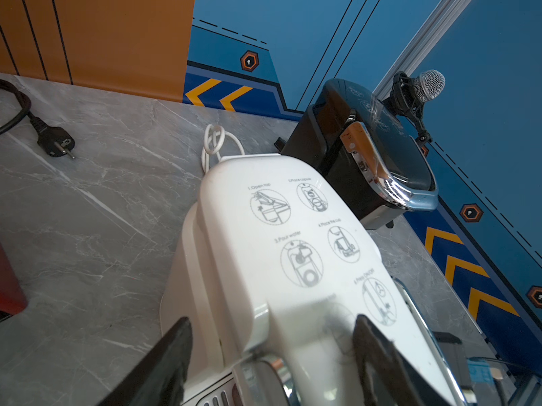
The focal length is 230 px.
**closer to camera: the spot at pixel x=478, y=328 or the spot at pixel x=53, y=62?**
The spot at pixel x=53, y=62.

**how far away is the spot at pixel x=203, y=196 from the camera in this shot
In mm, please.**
Roughly 126 mm.

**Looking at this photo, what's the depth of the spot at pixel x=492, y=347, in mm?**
Roughly 495 mm.

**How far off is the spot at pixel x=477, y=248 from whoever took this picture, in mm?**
Roughly 556 mm.

